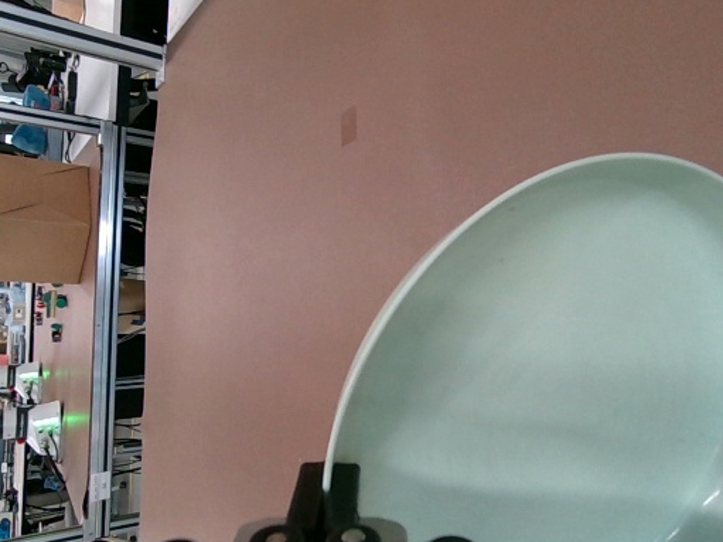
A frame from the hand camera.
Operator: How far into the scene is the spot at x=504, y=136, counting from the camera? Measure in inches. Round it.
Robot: Its depth is about 13 inches.
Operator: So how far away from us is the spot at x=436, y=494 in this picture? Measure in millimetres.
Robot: Estimated at 174 millimetres.
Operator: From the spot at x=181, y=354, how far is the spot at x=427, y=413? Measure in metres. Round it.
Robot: About 0.72 metres, straight-line.
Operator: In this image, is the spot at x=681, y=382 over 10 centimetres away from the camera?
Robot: Yep.
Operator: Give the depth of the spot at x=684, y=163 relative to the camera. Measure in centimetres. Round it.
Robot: The depth is 15 centimetres.
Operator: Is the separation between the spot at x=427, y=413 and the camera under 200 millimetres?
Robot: Yep.
